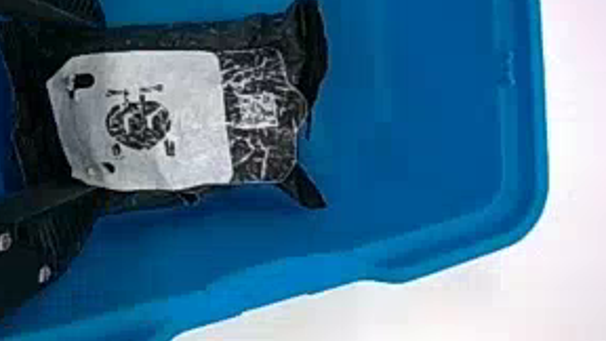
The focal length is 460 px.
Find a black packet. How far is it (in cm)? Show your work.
Position in the image: (268, 47)
Edges: (160, 26), (173, 204)
Apparent size = √((173 − 160)² + (204 − 26)²) = 178 px
Actual size ≈ 7.3 cm
Depth = focal length × actual size / apparent size = 460 × 7.3 / 178 = 18.9 cm
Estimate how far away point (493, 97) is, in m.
0.185
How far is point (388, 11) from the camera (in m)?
0.227
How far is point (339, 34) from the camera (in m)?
0.230
